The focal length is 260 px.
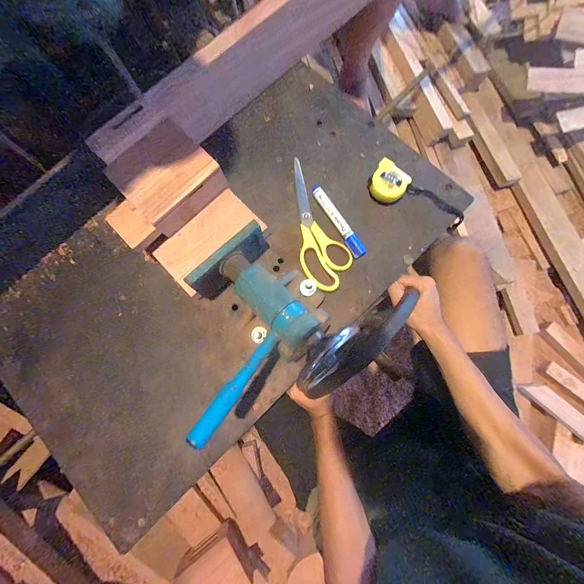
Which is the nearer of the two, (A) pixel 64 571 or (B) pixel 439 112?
(A) pixel 64 571

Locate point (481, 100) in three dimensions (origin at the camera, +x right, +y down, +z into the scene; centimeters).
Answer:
(77.3, -78.1, 106.0)

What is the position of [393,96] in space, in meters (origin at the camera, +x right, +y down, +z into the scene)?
(0.412, -0.795, 1.059)

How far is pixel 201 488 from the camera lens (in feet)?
2.625

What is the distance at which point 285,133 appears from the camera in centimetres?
46.1

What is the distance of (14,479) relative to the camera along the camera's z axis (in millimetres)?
714

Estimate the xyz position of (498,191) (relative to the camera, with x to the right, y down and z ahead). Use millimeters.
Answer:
(843, -409, 1061)

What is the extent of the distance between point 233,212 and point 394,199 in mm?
255

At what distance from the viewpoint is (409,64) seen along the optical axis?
41.35 inches

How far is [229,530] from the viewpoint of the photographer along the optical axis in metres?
0.723

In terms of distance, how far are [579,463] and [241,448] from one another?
1105 mm

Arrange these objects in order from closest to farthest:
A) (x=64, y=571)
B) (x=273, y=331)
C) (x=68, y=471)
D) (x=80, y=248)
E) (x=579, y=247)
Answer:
1. (x=273, y=331)
2. (x=68, y=471)
3. (x=80, y=248)
4. (x=64, y=571)
5. (x=579, y=247)

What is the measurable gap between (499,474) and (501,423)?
0.064m

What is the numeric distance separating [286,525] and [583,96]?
1.818 metres

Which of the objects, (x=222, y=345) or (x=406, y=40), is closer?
(x=222, y=345)

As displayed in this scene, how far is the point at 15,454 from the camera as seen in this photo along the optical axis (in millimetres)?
752

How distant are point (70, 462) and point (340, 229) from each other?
1.730 feet

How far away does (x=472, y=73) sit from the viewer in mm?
1001

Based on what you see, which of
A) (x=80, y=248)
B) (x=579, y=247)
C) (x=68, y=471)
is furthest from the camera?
(x=579, y=247)

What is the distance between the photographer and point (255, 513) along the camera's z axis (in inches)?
32.34

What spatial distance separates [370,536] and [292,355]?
296 mm

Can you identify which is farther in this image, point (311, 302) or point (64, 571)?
point (64, 571)

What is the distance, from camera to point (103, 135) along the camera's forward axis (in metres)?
0.359
